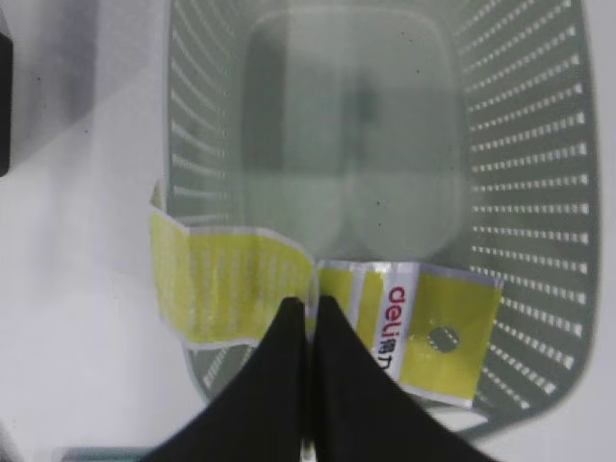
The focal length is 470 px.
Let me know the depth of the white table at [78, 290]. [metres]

0.25 m, roughly.

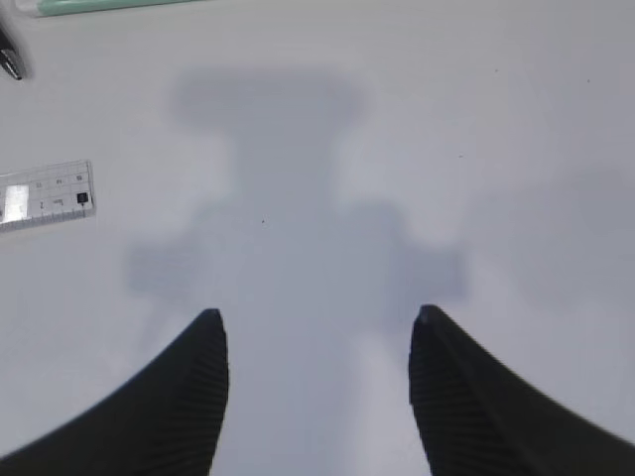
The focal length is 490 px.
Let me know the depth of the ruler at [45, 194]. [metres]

0.25 m, roughly.

